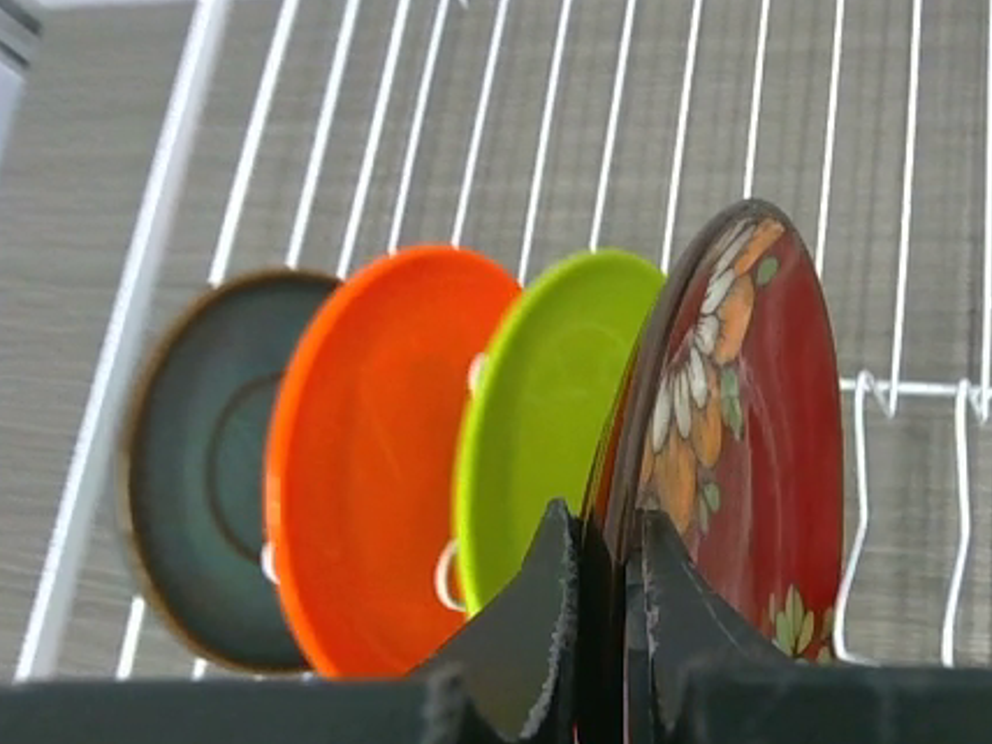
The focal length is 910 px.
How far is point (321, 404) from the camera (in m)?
0.25
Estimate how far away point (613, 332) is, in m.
0.28
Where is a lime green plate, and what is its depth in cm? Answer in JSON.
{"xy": [564, 344], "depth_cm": 25.5}
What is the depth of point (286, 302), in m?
0.31
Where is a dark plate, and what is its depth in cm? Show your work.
Position in the image: (207, 390)
Edges: (206, 656), (235, 281)
Size in the image = √((235 - 206)² + (656 - 281)²) = 376 px
True size ≈ 11.7 cm
Distance from the camera = focal length × true size / size in the image = 910 × 11.7 / 376 = 28.3 cm
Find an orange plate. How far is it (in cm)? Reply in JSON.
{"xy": [372, 397], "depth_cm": 26.7}
